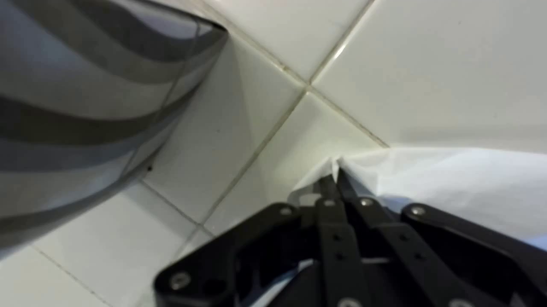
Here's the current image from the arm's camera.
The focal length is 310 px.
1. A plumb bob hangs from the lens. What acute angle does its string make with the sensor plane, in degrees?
70
